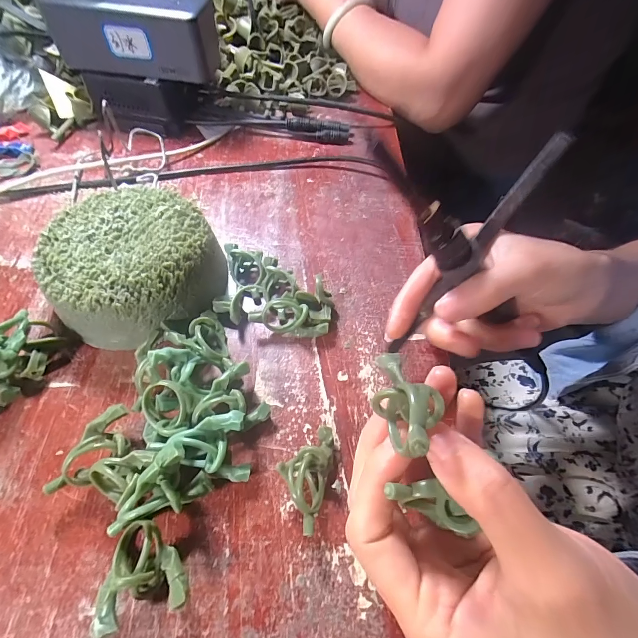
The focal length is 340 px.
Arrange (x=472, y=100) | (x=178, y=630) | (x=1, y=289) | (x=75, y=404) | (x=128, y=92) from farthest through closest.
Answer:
(x=472, y=100) → (x=128, y=92) → (x=1, y=289) → (x=75, y=404) → (x=178, y=630)

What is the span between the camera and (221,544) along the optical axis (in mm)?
163

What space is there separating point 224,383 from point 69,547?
0.101 metres

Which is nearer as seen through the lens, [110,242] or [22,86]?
[110,242]

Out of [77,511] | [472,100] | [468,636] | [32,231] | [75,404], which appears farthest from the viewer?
[472,100]

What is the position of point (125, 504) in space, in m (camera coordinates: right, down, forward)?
(-0.086, 0.082, 0.150)

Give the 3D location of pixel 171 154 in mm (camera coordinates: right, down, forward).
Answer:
(-140, -155, 320)

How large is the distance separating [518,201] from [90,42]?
35.6 centimetres

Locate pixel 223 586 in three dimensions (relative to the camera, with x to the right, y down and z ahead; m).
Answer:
(-0.043, 0.122, 0.154)

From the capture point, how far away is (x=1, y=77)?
316mm

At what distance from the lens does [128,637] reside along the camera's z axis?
0.468 ft

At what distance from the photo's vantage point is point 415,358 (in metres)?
0.222

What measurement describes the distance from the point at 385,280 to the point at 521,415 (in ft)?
0.605

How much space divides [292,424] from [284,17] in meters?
0.513

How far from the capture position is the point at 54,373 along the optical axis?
0.672ft

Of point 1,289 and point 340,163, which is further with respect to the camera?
point 340,163

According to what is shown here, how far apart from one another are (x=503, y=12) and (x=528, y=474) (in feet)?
1.322

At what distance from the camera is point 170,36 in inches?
10.86

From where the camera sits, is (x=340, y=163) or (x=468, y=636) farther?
(x=340, y=163)

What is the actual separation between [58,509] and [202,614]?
0.286 feet

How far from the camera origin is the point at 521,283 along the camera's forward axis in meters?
0.172

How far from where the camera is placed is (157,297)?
0.196 meters

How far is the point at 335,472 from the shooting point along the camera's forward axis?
0.183 m
